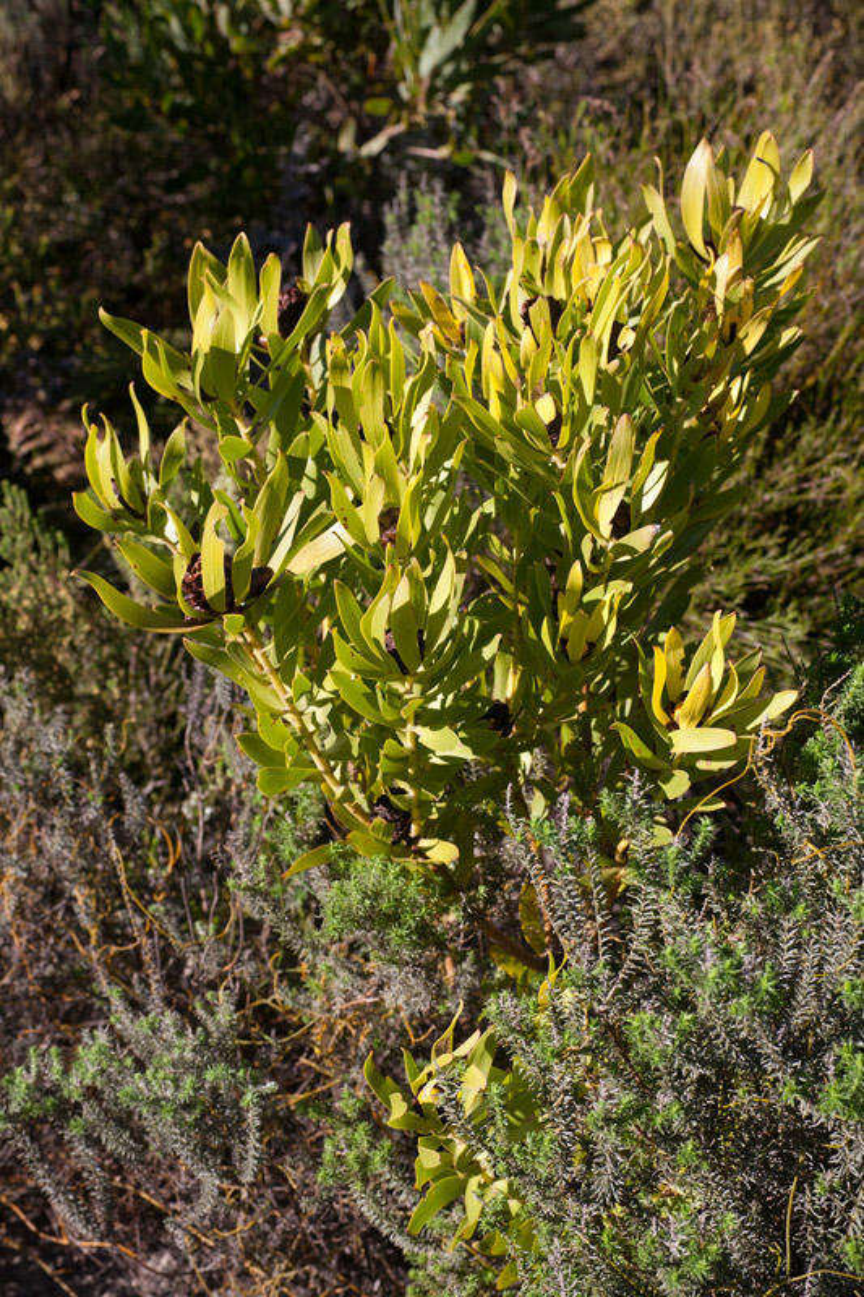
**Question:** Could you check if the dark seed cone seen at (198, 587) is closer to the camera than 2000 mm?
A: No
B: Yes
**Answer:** B

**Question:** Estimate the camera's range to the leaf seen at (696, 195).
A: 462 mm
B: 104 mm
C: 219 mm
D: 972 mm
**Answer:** D

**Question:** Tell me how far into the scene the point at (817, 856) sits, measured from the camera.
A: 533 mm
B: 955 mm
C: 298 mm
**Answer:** B

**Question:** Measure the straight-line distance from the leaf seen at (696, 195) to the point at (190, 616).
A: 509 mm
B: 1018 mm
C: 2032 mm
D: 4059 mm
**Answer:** A

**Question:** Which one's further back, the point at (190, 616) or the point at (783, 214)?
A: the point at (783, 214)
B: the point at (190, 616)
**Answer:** A

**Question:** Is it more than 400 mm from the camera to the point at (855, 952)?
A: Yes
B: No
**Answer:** A

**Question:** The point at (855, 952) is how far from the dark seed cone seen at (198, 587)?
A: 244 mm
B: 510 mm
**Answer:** B

